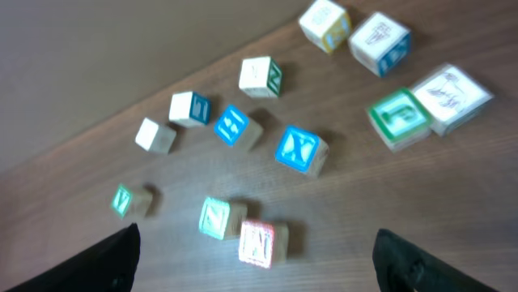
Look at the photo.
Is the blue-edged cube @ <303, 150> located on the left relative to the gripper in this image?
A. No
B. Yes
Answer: A.
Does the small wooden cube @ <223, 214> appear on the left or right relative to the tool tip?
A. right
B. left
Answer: B.
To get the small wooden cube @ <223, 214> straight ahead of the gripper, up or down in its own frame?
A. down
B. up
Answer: A.
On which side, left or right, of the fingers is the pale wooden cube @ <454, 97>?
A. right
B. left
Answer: A.
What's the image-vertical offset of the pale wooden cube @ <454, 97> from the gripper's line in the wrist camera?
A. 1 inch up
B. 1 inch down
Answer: A.
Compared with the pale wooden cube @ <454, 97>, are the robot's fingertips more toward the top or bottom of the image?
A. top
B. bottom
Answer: B.
